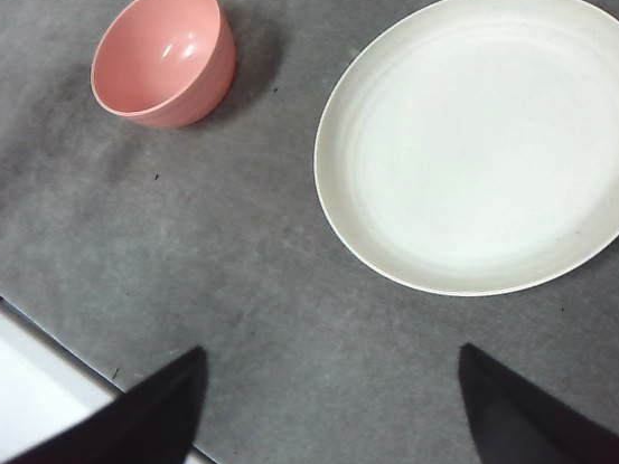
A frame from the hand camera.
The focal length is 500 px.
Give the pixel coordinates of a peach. I can't answer that: there isn't a peach in the photo.
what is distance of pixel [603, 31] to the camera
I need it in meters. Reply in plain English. Close to 0.29 m.
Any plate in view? yep
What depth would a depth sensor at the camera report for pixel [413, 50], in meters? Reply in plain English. Pixel [413, 50] sits about 0.35 m away.
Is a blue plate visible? nope
